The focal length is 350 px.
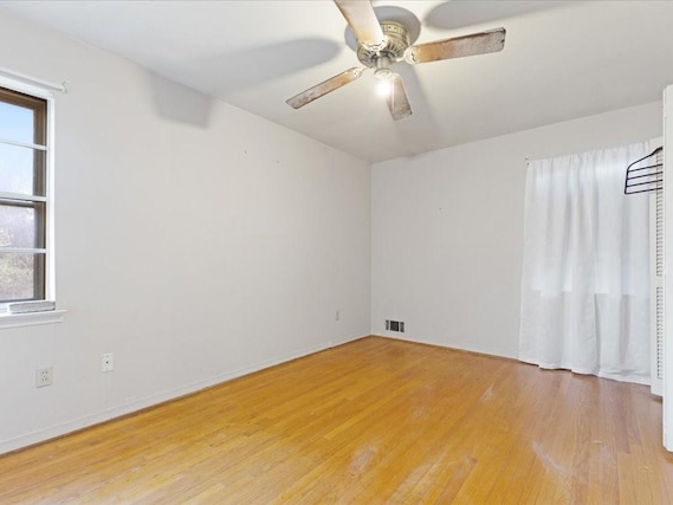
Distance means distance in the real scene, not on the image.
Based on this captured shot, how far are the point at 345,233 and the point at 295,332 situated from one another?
1479mm

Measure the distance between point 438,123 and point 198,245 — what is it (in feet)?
8.48

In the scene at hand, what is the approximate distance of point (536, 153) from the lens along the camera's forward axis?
3.68 metres

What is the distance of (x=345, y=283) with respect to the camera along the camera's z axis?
4.54 meters

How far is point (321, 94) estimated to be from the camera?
2.26m

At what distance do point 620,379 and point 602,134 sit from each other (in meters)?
2.28

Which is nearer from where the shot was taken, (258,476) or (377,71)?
(258,476)

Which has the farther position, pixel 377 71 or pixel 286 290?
pixel 286 290

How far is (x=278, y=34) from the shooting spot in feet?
7.04

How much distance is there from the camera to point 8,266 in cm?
205

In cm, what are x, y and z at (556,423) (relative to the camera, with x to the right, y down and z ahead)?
(147, 115, 233)

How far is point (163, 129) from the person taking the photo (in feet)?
8.74

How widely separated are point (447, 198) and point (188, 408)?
11.5 feet

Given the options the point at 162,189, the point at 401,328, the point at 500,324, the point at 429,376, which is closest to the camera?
the point at 162,189

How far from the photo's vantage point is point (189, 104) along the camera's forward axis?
111 inches

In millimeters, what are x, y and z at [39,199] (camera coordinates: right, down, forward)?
(-1821, -326, 2122)

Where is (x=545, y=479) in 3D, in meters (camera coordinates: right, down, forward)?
(1.05, 1.14, 1.74)

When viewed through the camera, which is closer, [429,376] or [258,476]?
[258,476]

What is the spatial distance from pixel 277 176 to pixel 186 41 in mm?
1531

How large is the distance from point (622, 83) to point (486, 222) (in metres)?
1.68

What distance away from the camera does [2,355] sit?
193 centimetres

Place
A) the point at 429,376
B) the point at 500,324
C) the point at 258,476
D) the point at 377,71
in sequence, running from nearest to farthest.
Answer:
the point at 258,476
the point at 377,71
the point at 429,376
the point at 500,324

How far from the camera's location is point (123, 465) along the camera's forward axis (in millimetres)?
1840
